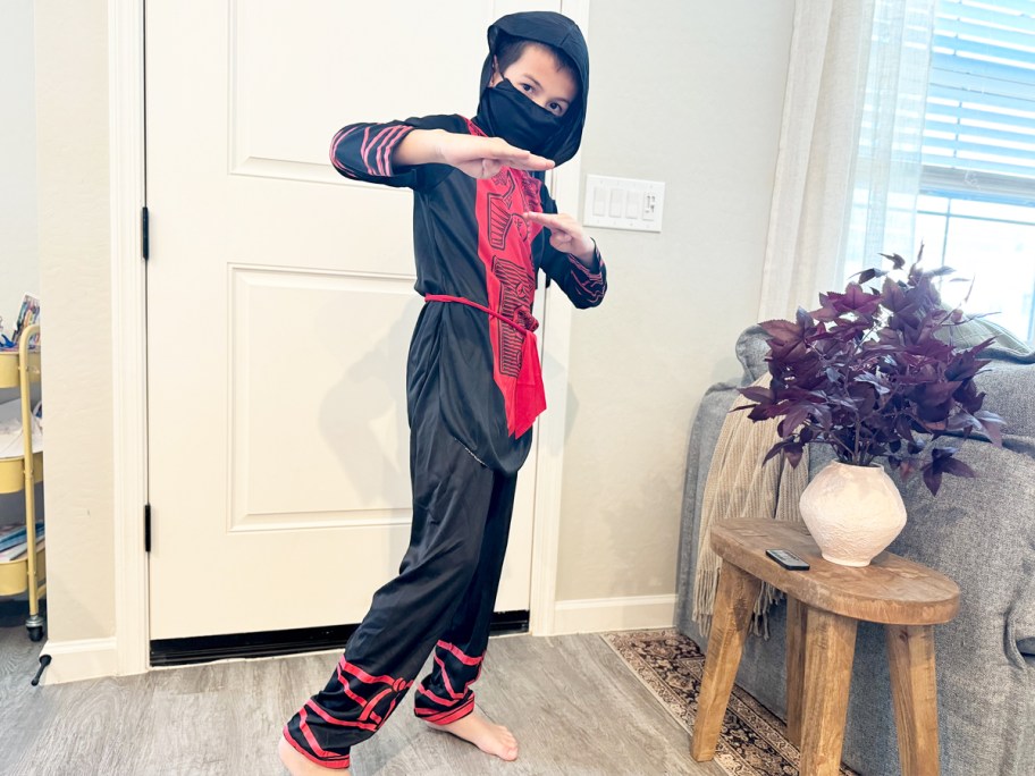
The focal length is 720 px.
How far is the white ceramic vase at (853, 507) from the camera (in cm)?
116.6
